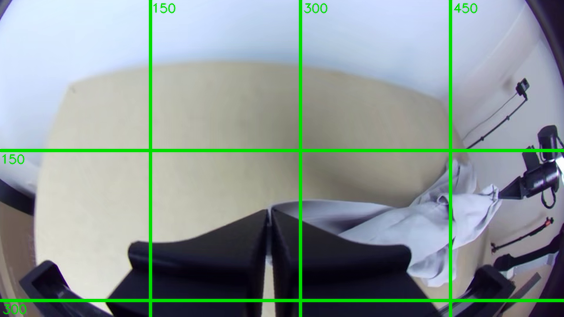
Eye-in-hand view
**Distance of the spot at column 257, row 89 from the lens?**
32.5 cm.

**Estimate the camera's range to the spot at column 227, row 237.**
6.0 cm.

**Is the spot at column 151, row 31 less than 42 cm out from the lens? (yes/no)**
Yes.

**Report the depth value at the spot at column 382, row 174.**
31.5 cm.

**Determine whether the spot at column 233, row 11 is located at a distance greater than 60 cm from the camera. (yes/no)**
No.

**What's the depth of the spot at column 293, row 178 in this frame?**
26.8 cm.

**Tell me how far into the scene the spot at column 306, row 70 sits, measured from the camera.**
38.6 cm.

